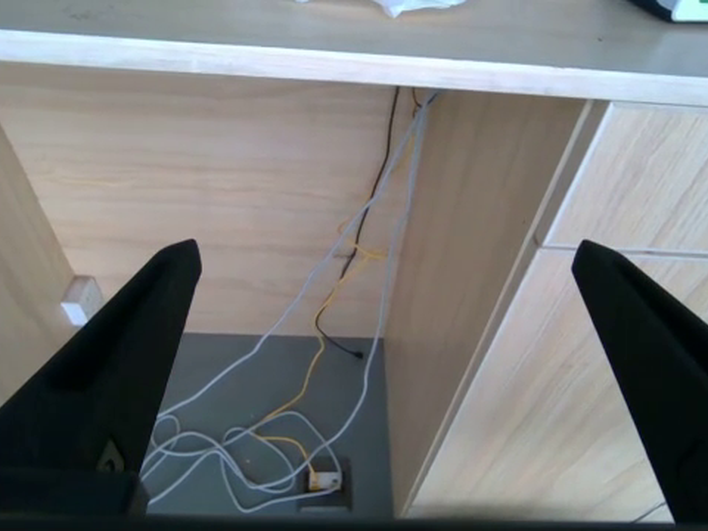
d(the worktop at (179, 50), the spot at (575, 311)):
38.7 centimetres
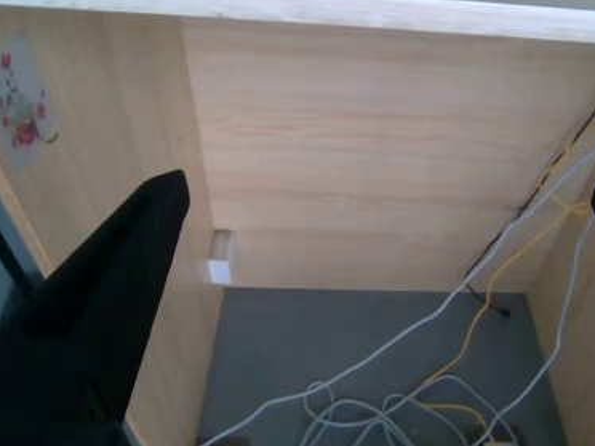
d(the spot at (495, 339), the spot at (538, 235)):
25.4 centimetres
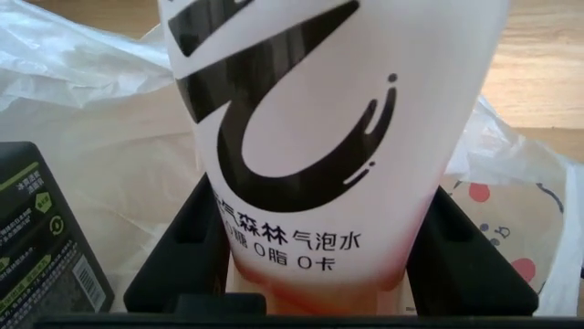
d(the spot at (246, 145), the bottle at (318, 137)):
1.5 centimetres
